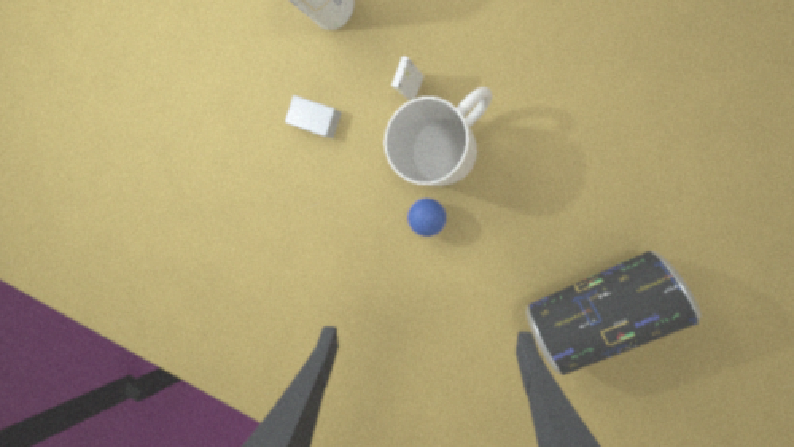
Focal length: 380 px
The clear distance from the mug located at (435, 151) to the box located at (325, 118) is 94 mm.
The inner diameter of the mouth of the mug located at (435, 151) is 72 mm.
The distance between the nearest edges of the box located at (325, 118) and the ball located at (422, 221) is 127 mm.
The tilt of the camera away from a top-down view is 20°.
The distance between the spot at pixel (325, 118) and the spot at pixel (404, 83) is 106 mm.
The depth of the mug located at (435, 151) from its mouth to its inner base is 73 mm.
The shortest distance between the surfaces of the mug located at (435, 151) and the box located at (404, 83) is 27 mm.
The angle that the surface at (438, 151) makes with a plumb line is 90°.
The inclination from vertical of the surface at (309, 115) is 90°.
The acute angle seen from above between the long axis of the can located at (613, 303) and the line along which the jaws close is 30°.
